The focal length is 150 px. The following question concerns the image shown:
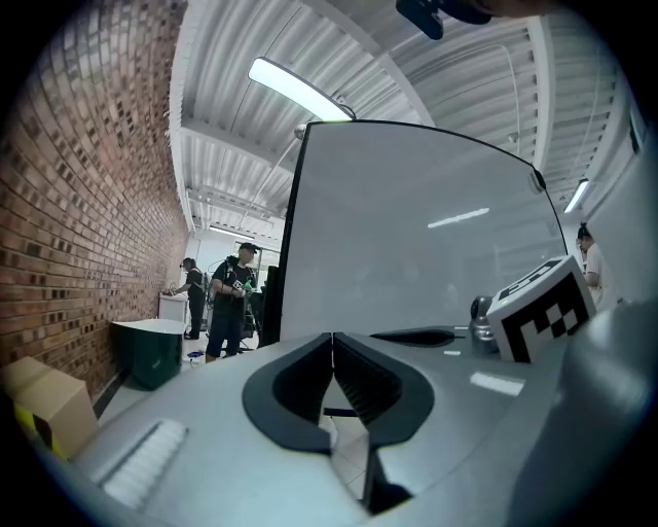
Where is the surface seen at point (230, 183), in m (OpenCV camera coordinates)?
(-1.820, -1.422, 2.394)

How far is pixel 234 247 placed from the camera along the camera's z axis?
12.085 feet

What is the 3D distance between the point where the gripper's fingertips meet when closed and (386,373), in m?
0.05

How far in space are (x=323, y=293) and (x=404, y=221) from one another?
26.1 cm

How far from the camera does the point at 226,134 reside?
140.2 cm

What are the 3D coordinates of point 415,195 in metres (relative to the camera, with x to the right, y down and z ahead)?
(0.232, -0.179, 0.370)

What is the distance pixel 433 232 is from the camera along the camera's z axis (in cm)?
34.2

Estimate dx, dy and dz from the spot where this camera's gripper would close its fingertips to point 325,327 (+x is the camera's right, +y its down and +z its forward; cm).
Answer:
(-1.8, 8.8, 20.3)

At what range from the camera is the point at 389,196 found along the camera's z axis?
0.38 metres

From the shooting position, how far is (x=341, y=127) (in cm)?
46.7

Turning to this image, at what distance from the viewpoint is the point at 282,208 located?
3219 millimetres

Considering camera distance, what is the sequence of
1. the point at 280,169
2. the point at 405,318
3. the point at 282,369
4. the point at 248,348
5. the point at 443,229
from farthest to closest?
the point at 248,348
the point at 280,169
the point at 443,229
the point at 405,318
the point at 282,369

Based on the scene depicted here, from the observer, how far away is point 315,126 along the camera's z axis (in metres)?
0.48

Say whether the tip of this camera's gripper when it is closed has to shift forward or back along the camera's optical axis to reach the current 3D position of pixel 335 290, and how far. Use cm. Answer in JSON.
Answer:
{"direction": "forward", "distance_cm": 22.1}

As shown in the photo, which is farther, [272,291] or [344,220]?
[344,220]

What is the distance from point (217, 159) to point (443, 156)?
2811mm

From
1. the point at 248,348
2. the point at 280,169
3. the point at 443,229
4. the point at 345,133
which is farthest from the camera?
the point at 248,348

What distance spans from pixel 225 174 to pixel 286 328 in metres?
2.98

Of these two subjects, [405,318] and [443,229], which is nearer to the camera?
[405,318]

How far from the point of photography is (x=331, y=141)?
1.469ft

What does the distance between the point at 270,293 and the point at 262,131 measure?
2193 mm

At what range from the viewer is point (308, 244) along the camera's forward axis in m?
0.36

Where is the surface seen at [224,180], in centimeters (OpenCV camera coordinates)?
(-189.1, -144.7, 229.1)

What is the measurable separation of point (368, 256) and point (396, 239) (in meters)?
0.08

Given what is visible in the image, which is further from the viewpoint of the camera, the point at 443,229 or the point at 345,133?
the point at 345,133

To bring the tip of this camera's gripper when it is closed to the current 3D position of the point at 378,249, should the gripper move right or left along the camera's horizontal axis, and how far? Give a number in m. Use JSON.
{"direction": "right", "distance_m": 0.104}

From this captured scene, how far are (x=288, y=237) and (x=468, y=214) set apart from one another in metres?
0.50
